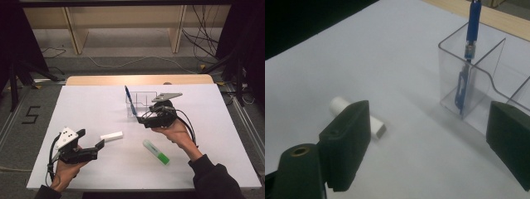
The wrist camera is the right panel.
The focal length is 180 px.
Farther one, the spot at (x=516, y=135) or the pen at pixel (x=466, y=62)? the pen at pixel (x=466, y=62)
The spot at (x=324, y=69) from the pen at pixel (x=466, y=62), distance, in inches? ~11.1 inches
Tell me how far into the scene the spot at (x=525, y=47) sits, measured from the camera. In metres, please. ~0.202 metres
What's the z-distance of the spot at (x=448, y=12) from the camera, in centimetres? ~40.0 centimetres
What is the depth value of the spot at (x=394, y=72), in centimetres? ~31.5 centimetres
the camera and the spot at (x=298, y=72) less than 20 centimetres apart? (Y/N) N
